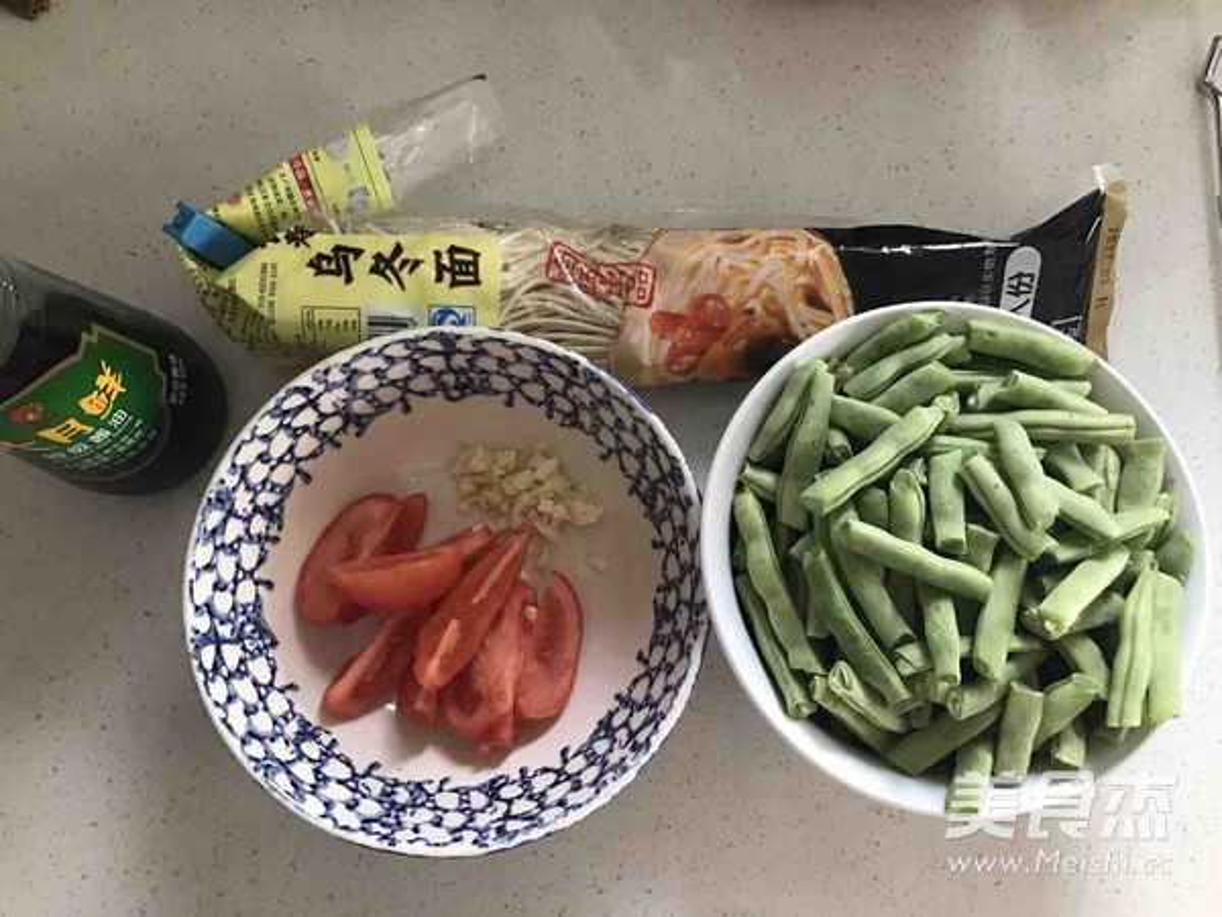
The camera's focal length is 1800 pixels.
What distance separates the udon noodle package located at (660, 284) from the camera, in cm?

I'd say 62 centimeters.

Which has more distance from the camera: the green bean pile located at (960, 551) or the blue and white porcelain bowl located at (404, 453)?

The more distant is the blue and white porcelain bowl.

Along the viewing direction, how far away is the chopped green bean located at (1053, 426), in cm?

56 centimeters.

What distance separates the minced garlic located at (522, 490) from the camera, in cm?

Depth: 63 centimeters.

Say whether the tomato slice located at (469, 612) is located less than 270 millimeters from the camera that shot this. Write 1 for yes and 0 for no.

0

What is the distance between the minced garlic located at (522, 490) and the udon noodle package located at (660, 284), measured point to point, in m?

0.09 meters or so.

